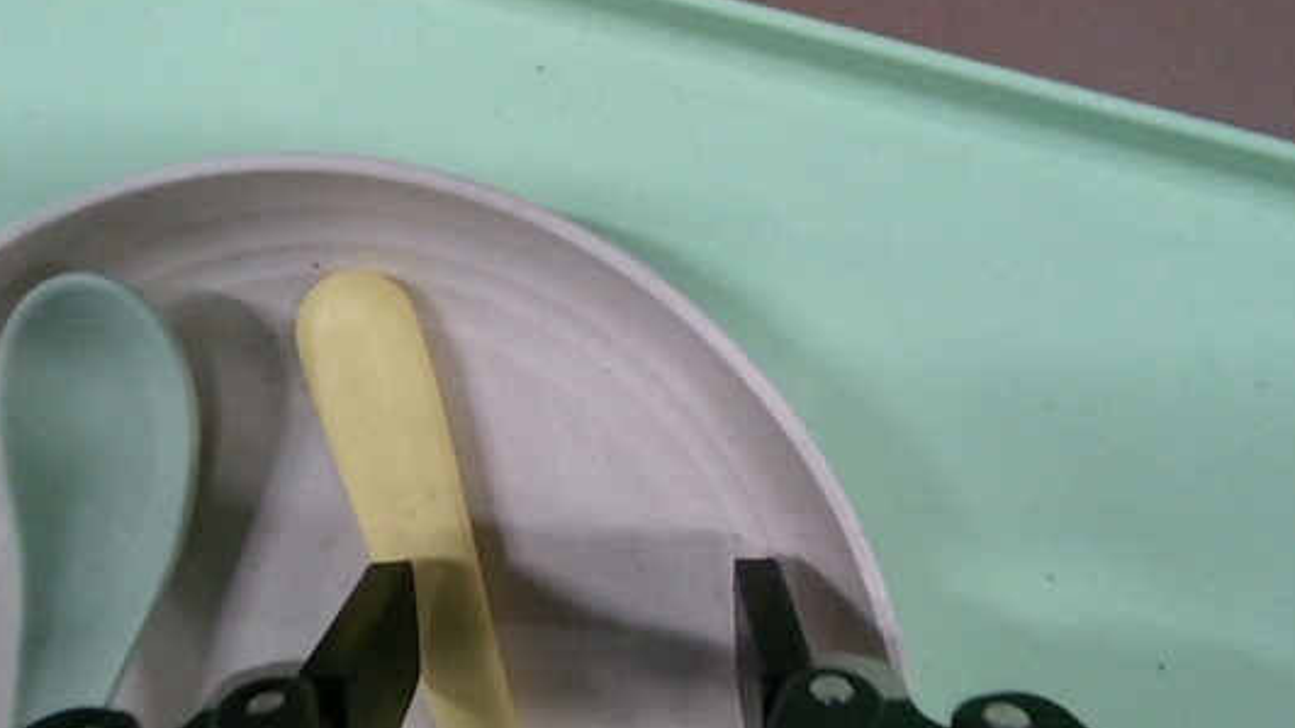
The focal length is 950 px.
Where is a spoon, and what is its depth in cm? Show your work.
Position in the image: (91, 376)
Edge pixels: (13, 502), (193, 490)
Apparent size = sqrt((193 - 13)**2 + (502 - 490)**2) = 180 px
Real size ~ 3.3 cm
Depth = focal length * real size / apparent size = 950 * 3.3 / 180 = 17.4 cm
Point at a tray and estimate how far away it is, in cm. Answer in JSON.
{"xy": [1082, 334], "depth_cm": 16.7}
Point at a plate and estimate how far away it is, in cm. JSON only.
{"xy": [634, 456], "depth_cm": 17.0}
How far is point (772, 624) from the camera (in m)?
0.135
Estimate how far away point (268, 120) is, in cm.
17.7
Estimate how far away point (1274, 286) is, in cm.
16.5
